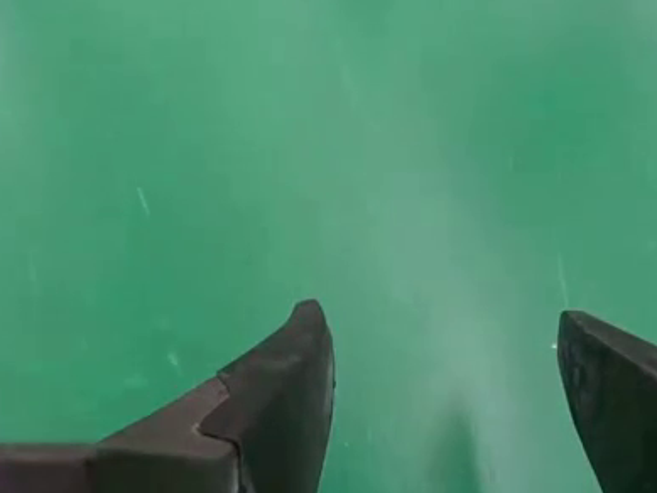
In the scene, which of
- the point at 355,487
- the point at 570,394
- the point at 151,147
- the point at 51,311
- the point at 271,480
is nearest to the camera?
the point at 271,480

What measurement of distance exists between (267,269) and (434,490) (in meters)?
0.078

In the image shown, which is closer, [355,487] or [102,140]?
[355,487]

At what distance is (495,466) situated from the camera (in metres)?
0.142

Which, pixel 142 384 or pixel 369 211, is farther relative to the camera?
pixel 369 211

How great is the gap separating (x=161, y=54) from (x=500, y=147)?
13.0cm

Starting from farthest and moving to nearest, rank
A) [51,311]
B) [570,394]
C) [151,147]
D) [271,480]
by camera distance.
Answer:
[151,147], [51,311], [570,394], [271,480]

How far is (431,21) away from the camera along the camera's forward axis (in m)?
0.220

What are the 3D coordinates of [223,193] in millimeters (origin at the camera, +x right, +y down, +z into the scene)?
(-33, -17, 182)

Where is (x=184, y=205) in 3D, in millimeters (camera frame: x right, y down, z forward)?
(-45, -13, 180)

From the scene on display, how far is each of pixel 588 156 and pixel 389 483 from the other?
0.131 m

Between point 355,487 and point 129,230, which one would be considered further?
point 129,230

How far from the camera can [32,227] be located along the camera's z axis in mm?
177

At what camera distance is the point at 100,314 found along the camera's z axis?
164 mm

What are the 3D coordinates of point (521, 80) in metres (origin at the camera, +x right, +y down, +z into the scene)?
(0.075, -0.065, 0.205)

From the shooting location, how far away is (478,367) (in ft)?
0.506

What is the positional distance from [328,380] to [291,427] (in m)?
0.025

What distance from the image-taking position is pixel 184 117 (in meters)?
0.197

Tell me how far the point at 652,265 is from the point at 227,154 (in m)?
0.146

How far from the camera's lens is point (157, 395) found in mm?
153

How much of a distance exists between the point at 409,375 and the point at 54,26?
0.601 ft

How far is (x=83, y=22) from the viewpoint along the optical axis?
21.8 cm

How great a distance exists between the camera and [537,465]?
0.464 ft
